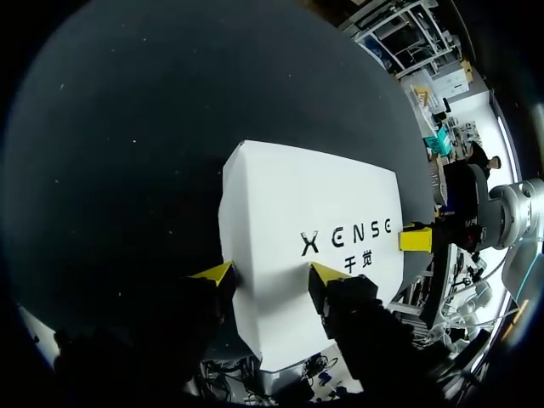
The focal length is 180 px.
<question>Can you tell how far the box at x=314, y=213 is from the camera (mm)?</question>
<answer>Somewhere near 115 mm.</answer>
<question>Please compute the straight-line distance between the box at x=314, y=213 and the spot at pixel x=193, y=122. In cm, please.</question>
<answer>Close to 11.6 cm.</answer>
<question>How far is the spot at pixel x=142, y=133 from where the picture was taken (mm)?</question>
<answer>104 mm from the camera.</answer>
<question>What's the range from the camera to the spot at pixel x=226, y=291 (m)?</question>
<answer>It's 0.085 m away.</answer>
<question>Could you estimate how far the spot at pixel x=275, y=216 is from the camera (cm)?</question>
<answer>It's about 10.2 cm away.</answer>
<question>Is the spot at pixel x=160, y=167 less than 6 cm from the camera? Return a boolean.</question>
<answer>false</answer>
